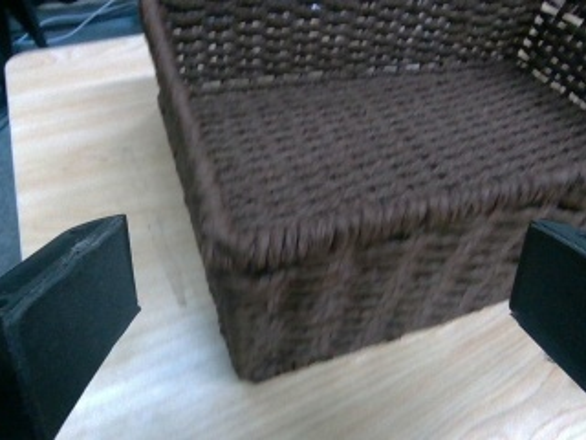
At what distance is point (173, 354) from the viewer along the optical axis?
0.21 metres

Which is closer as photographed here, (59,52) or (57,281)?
(57,281)

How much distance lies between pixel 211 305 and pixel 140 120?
0.636 ft

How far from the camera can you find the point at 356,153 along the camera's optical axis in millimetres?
314

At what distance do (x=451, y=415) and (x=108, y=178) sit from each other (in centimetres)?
26.4

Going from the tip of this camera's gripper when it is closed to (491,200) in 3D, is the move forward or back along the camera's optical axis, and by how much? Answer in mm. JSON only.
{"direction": "forward", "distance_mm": 26}

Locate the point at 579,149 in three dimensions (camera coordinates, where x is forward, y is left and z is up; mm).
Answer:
(336, -240, 59)

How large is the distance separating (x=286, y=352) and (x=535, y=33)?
1.344 ft

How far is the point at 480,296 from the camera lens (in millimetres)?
211

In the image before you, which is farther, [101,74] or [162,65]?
[101,74]

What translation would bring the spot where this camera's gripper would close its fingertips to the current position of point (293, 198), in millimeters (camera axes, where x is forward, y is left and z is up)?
(164, 7, 22)

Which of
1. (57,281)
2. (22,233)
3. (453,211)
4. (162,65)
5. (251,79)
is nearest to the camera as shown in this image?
(57,281)

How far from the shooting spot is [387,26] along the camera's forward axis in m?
0.35

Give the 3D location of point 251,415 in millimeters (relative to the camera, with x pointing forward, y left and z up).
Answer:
(189, 20, -93)

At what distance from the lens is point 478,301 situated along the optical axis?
0.22m

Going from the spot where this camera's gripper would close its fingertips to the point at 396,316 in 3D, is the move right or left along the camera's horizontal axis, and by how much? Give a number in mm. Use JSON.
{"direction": "right", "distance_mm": 41}

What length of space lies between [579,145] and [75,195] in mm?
404

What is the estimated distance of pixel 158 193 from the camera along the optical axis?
0.924ft

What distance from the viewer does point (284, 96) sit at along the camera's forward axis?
0.36 meters

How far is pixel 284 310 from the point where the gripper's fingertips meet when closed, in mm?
42

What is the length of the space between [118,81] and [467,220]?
13.89 inches

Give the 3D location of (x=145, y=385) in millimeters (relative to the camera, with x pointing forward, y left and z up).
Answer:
(195, 73, -82)

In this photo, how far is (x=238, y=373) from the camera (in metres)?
0.19

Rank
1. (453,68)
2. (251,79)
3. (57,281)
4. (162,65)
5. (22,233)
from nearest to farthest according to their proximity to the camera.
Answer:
(57,281), (162,65), (22,233), (251,79), (453,68)

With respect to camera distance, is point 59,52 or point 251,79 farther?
point 59,52

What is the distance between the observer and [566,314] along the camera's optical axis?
0.08 m

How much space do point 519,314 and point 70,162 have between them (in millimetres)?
310
